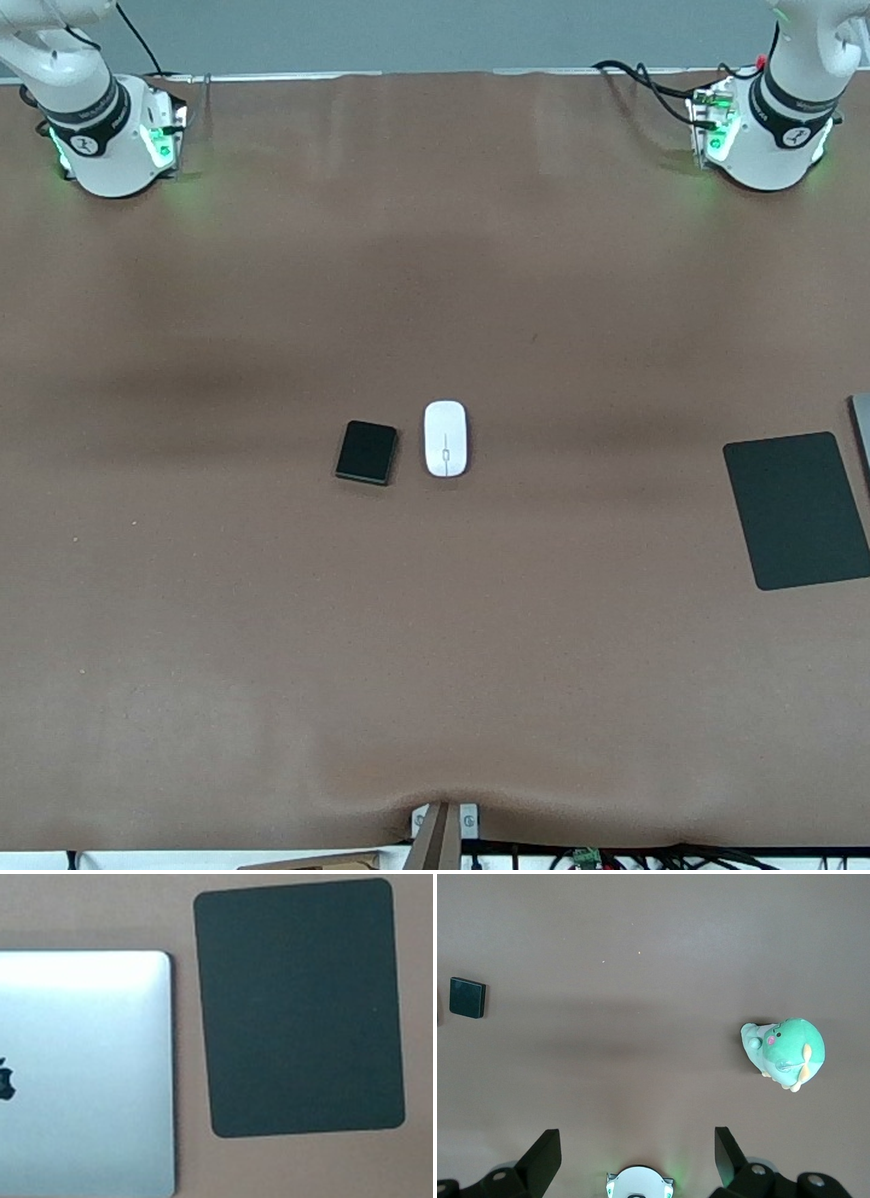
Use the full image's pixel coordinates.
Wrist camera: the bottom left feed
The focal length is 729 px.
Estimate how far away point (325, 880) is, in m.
0.60
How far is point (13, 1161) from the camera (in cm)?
62.7
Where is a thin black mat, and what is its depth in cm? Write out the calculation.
Position in the image: (300, 1007)
Endpoints: (292, 885), (307, 1134)
Apparent size = sqrt((307 - 292)**2 + (1134 - 885)**2) = 249 px
Physical size ~ 20.9 cm
Depth = focal length * physical size / apparent size = 729 * 20.9 / 249 = 61.2 cm
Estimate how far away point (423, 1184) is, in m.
0.62
